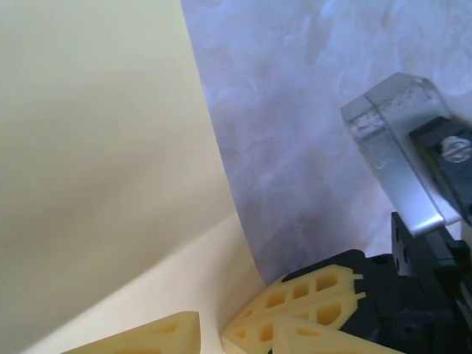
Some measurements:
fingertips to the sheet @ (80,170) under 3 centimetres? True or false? False
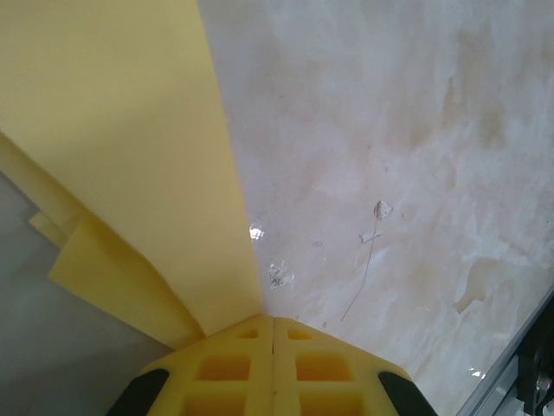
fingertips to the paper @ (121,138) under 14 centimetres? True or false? True
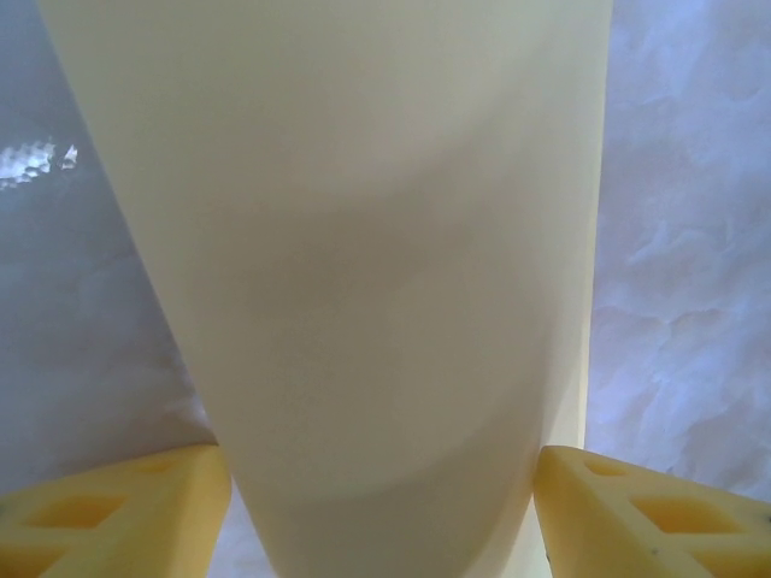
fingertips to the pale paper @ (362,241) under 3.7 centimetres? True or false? False
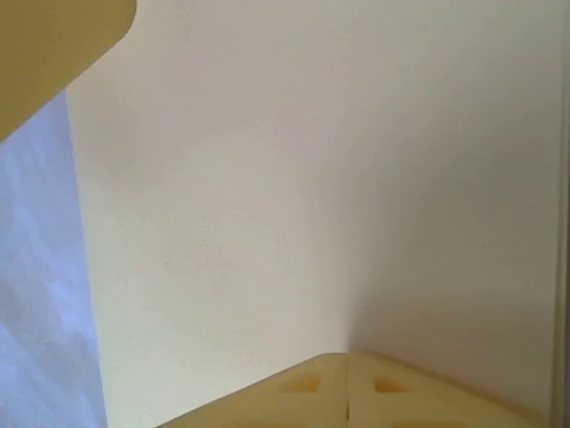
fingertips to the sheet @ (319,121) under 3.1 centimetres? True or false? False
